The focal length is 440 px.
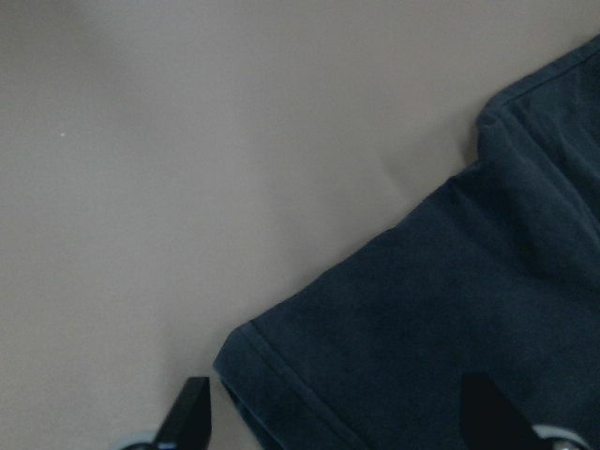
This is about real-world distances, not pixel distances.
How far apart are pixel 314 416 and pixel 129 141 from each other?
0.17 metres

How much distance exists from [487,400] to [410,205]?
0.469 feet

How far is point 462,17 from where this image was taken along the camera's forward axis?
335mm

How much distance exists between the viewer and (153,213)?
228 millimetres

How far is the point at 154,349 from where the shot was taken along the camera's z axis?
0.20 meters

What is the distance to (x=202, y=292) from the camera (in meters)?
0.21

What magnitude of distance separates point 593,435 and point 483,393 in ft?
0.39

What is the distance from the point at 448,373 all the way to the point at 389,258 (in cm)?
6.4

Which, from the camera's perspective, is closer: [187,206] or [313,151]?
[187,206]

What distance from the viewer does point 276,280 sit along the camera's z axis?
22.0 centimetres

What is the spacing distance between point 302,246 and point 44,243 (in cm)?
12.7

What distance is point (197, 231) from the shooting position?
0.744 ft

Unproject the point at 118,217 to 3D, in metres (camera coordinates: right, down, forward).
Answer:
(-0.093, -0.005, 0.224)

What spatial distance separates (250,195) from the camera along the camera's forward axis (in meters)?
0.24

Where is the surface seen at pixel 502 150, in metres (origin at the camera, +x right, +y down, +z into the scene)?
(0.124, -0.047, 0.268)

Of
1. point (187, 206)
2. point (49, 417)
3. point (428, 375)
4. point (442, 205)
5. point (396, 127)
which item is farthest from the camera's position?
point (396, 127)

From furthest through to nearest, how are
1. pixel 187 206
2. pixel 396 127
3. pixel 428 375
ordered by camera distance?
pixel 396 127
pixel 187 206
pixel 428 375

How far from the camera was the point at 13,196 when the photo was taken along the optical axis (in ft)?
0.72

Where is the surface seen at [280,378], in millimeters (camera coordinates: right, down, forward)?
(-9, 68, 197)

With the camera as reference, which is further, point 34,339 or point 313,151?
point 313,151

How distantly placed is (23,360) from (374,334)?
0.16m

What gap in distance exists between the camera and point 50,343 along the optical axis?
0.19m
